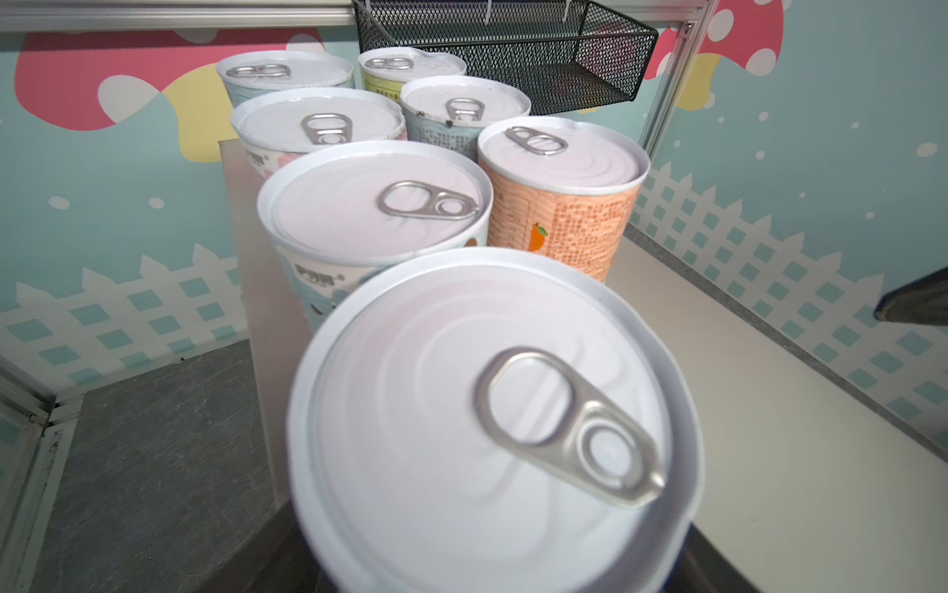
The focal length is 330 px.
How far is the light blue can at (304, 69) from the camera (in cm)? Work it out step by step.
True size ≈ 7.5 cm
Endpoints: (223, 82), (349, 62)
Size in pixels = √((349 - 223)² + (82 - 62)²) = 128 px
Depth = focal length · true size / size in pixels = 330 · 7.5 / 128 = 19.3 cm
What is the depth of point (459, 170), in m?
0.128
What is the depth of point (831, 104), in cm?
54.1
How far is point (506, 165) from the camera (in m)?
0.134
